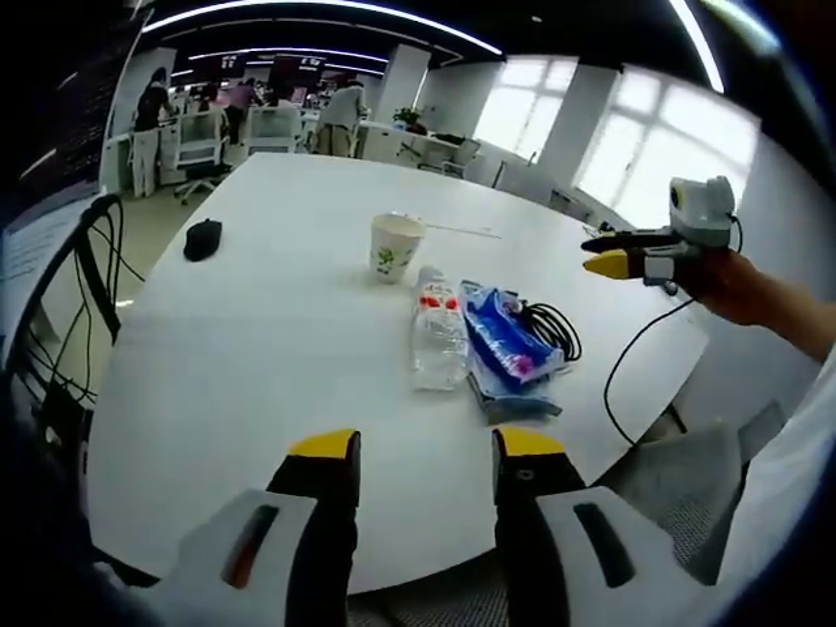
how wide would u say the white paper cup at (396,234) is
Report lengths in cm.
6.1cm
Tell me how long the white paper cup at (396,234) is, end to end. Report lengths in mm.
93mm
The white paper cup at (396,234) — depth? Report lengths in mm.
335mm
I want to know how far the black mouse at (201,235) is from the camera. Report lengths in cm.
29.4cm
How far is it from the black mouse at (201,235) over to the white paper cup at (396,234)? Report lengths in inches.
11.6in
